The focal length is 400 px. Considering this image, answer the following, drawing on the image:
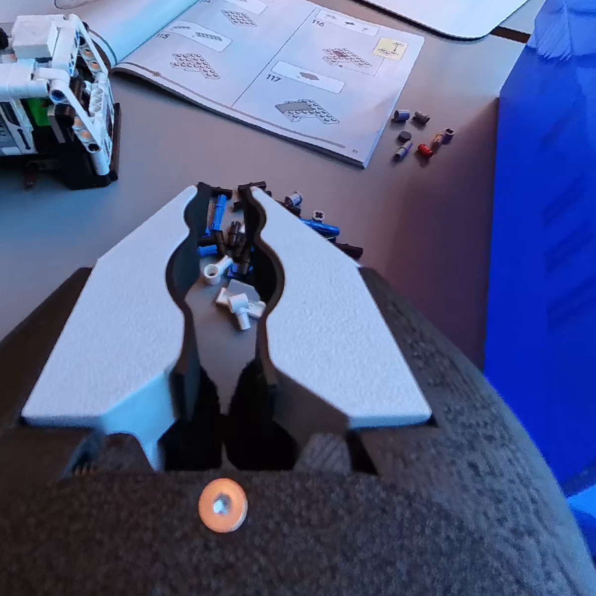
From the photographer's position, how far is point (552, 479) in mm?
68

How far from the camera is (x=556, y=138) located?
18.2cm

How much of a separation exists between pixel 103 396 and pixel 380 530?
0.145 feet

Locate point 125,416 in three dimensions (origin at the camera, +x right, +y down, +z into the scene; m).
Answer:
(-0.029, 0.019, 0.065)

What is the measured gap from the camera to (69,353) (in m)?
0.070

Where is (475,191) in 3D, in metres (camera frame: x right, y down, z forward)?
(0.103, -0.066, 0.252)

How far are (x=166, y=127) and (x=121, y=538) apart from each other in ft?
0.789

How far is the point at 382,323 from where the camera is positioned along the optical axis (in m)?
0.086

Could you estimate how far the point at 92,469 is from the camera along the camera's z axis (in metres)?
0.062

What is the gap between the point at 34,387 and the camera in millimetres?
65

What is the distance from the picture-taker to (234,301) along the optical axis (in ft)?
0.583

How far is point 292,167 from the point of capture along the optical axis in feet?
0.774

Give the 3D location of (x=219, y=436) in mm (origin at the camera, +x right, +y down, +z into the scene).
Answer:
(-33, 52, 163)

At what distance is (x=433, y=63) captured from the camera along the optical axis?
1.033ft

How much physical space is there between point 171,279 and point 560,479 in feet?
0.362
